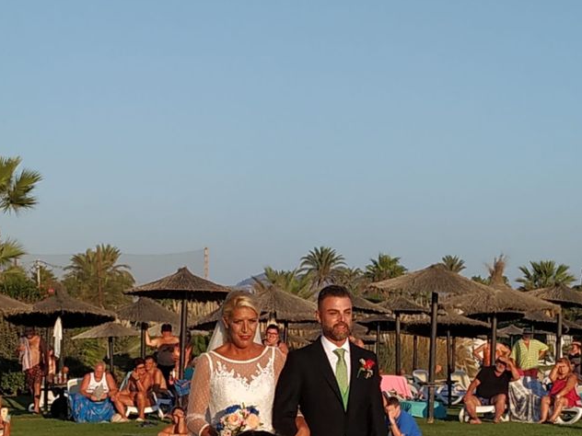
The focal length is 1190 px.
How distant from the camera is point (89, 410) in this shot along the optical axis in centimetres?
2112

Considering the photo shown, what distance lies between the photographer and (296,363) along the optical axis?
5672mm

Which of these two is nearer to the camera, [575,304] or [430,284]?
[430,284]

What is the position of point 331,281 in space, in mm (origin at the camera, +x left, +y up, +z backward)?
(-2238, -3525, -66314)

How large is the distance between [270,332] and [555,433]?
4.72m

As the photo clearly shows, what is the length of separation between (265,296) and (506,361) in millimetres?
5815

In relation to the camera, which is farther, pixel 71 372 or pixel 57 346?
pixel 71 372

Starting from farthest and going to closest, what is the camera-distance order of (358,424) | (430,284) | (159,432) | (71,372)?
1. (71,372)
2. (430,284)
3. (159,432)
4. (358,424)

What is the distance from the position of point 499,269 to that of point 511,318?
868 centimetres

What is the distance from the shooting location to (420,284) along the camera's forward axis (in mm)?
20611

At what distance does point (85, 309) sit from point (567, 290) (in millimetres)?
11602

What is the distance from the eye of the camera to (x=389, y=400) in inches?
560

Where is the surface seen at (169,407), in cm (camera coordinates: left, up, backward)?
(222, -346, -2172)

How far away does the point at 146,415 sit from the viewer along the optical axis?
21.8 meters

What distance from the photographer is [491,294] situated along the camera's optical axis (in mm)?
23831

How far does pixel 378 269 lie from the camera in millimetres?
77754

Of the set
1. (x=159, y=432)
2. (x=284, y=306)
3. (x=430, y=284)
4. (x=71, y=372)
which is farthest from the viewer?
(x=71, y=372)

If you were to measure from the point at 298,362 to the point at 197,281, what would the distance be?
1551cm

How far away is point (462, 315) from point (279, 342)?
1103cm

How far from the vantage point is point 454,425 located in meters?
19.9

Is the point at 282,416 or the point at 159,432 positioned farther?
the point at 159,432

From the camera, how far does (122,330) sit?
28.0 metres

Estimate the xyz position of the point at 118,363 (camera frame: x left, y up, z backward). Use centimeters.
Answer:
(531, -449, -3650)
